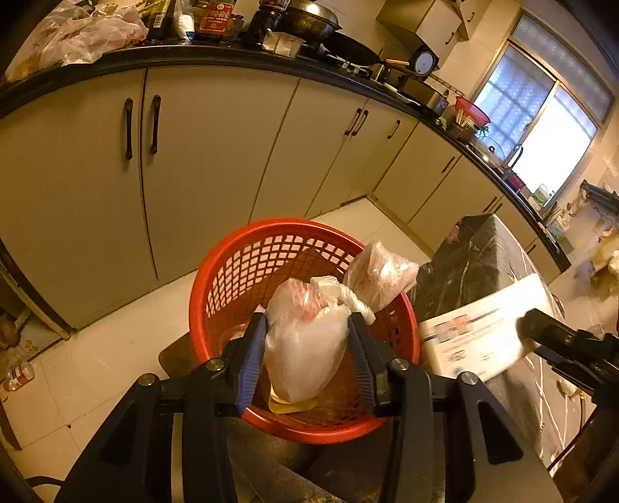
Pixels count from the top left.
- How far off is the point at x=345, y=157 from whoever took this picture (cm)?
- Depth: 102.1 cm.
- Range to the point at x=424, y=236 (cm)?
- Around 157.8 cm.
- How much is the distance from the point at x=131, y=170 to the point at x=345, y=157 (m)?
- 0.889 m or so.
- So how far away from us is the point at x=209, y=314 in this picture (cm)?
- It's 17.4 cm away.
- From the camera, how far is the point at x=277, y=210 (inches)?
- 38.8 in, roughly.
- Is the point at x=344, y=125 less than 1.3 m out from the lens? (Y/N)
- Y
